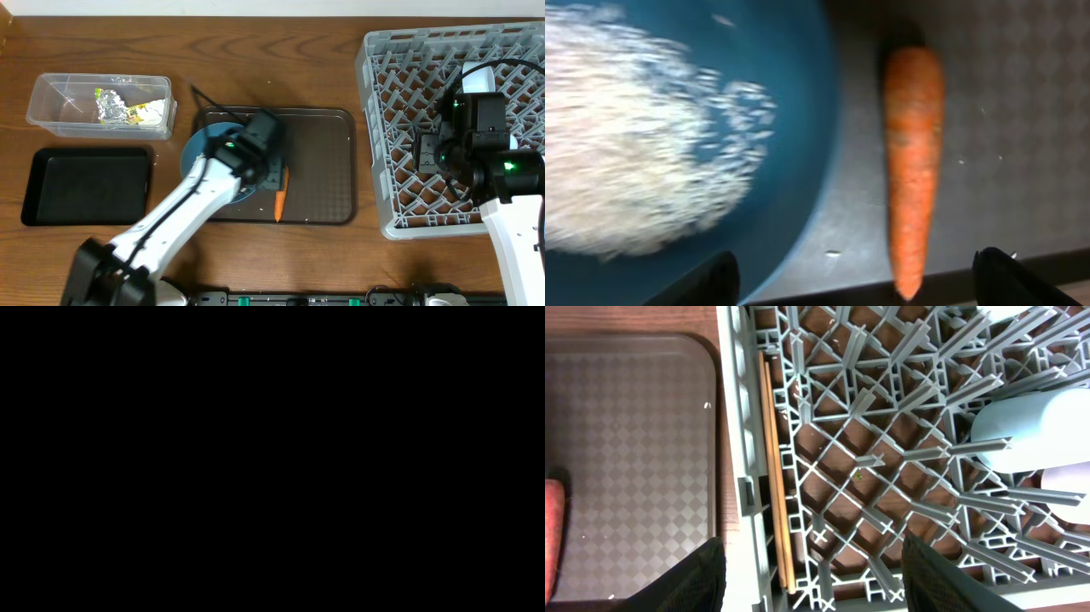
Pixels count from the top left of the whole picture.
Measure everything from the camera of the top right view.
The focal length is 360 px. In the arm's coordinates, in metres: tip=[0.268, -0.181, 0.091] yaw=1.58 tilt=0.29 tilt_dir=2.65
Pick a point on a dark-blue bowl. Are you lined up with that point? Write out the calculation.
Dark-blue bowl: at (799, 107)
Where the gripper would land: (829, 167)
Offset right in the picture ≈ -0.015 m
Offset up in the picture ≈ 0.034 m
Picture right, in the arm's axes = (cos(yaw), sin(yaw)) = (cos(1.58), sin(1.58)) = (-0.009, 1.000)
Picture up, in the arm's axes = (-sin(yaw), cos(yaw)) = (-1.000, -0.009)
Move = offset right · picture right + offset up · picture up = -0.015 · (-0.009, 1.000) + 0.034 · (-1.000, -0.009) = (-0.034, -0.015) m
Target = tip + move = (0.268, -0.181) + (-0.034, -0.015) = (0.234, -0.196) m
Distance to move = √((-0.034)² + (-0.015)²) = 0.037 m
Lined up (within 0.02 m)? 0.037 ≥ 0.02, so no
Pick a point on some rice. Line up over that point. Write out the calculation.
Rice: at (600, 151)
Where the gripper would land: (829, 167)
Offset right in the picture ≈ -0.108 m
Offset up in the picture ≈ 0.013 m
Picture right, in the arm's axes = (cos(yaw), sin(yaw)) = (cos(1.58), sin(1.58)) = (-0.009, 1.000)
Picture up, in the arm's axes = (-sin(yaw), cos(yaw)) = (-1.000, -0.009)
Move = offset right · picture right + offset up · picture up = -0.108 · (-0.009, 1.000) + 0.013 · (-1.000, -0.009) = (-0.012, -0.108) m
Target = tip + move = (0.268, -0.181) + (-0.012, -0.108) = (0.256, -0.289) m
Distance to move = √((-0.012)² + (-0.108)²) = 0.109 m
Lined up to begin with (within 0.02 m)? 0.109 ≥ 0.02, so no
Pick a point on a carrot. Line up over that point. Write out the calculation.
Carrot: at (912, 163)
Where the gripper would land: (829, 167)
Offset right in the picture ≈ 0.038 m
Offset up in the picture ≈ 0.008 m
Picture right, in the arm's axes = (cos(yaw), sin(yaw)) = (cos(1.58), sin(1.58)) = (-0.009, 1.000)
Picture up, in the arm's axes = (-sin(yaw), cos(yaw)) = (-1.000, -0.009)
Move = offset right · picture right + offset up · picture up = 0.038 · (-0.009, 1.000) + 0.008 · (-1.000, -0.009) = (-0.008, 0.038) m
Target = tip + move = (0.268, -0.181) + (-0.008, 0.038) = (0.260, -0.143) m
Distance to move = √((-0.008)² + 0.038²) = 0.039 m
Lined up to begin with (within 0.02 m)? 0.039 ≥ 0.02, so no
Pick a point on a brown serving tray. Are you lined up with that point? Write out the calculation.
Brown serving tray: at (1053, 107)
Where the gripper would land: (829, 167)
Offset right in the picture ≈ 0.124 m
Offset up in the picture ≈ 0.031 m
Picture right, in the arm's axes = (cos(yaw), sin(yaw)) = (cos(1.58), sin(1.58)) = (-0.009, 1.000)
Picture up, in the arm's axes = (-sin(yaw), cos(yaw)) = (-1.000, -0.009)
Move = offset right · picture right + offset up · picture up = 0.124 · (-0.009, 1.000) + 0.031 · (-1.000, -0.009) = (-0.032, 0.124) m
Target = tip + move = (0.268, -0.181) + (-0.032, 0.124) = (0.236, -0.057) m
Distance to move = √((-0.032)² + 0.124²) = 0.128 m
Lined up (within 0.02 m)? 0.128 ≥ 0.02, so no
